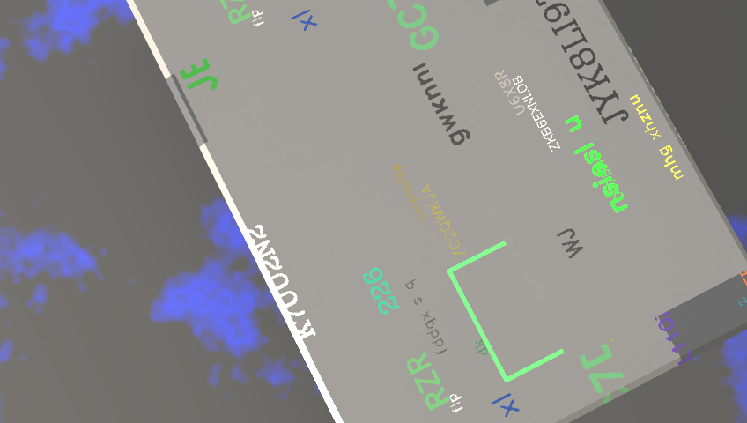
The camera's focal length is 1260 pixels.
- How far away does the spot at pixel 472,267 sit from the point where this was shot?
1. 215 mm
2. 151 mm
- 2
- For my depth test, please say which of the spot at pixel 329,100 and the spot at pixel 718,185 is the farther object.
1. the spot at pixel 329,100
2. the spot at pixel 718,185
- 2
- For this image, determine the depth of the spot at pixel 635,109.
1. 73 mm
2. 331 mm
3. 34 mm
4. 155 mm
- 4
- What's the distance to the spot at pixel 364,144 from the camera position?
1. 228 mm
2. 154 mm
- 2
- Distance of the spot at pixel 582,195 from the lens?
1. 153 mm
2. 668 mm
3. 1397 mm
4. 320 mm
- 1
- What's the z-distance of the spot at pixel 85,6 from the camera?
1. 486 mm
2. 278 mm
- 1
